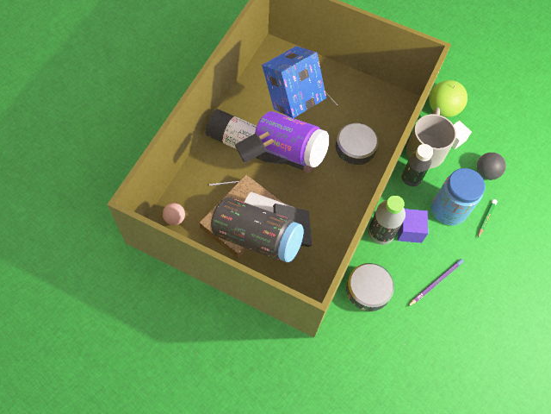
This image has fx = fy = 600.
Along the viewing direction, how far away is the pencil located at <436, 281>? A rough figure will do.
Approximately 114 cm.

From the camera's viewpoint, is the mug located at <433, 135> closer in than point <201, 362>?
No.

Estimate the distance between the camera and the box located at <294, 81>. A rough figure will do.
Approximately 111 cm.

